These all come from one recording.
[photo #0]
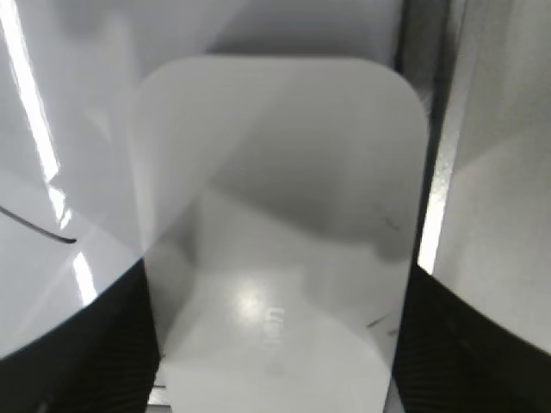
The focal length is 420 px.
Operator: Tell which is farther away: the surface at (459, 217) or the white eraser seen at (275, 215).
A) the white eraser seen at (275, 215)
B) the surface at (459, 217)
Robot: B
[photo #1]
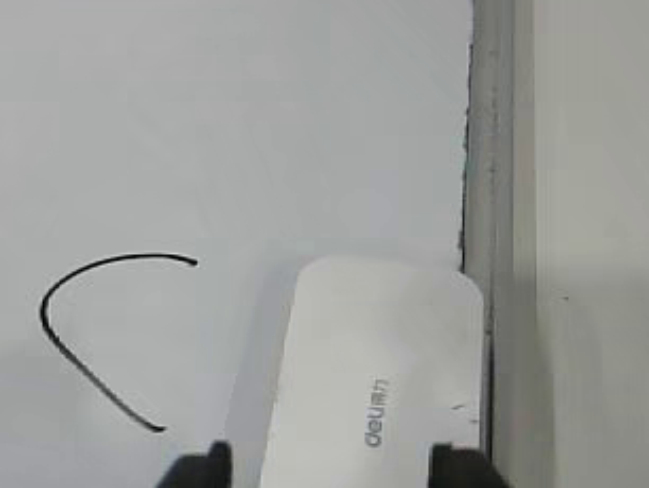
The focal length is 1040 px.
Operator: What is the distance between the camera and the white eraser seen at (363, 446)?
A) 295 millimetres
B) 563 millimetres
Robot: A
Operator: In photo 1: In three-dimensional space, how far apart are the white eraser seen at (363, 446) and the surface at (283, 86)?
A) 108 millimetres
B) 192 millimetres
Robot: B
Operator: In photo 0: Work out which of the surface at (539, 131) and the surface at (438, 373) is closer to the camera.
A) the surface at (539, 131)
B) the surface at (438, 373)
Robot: B
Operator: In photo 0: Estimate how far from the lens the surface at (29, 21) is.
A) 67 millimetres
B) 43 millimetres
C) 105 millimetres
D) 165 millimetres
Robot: C
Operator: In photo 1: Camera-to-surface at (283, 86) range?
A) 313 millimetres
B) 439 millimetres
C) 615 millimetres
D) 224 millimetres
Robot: B
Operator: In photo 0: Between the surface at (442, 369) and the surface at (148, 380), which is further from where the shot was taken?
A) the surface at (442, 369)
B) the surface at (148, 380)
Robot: B
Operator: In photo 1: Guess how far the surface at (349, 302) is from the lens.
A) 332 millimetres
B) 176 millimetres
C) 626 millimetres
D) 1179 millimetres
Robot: A
